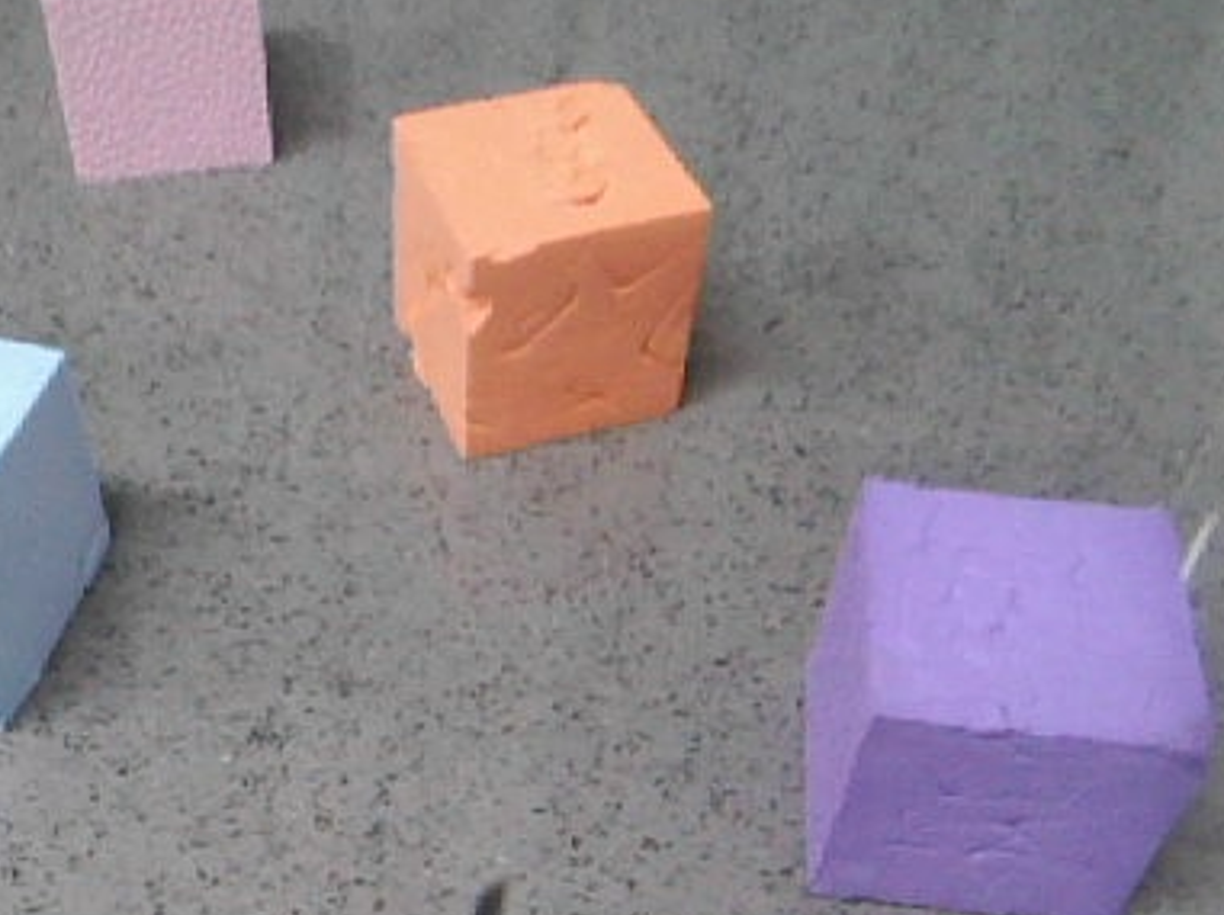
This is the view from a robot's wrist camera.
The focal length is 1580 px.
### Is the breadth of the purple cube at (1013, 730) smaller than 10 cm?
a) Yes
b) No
a) Yes

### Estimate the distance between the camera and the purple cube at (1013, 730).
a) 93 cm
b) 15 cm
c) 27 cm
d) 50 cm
c) 27 cm

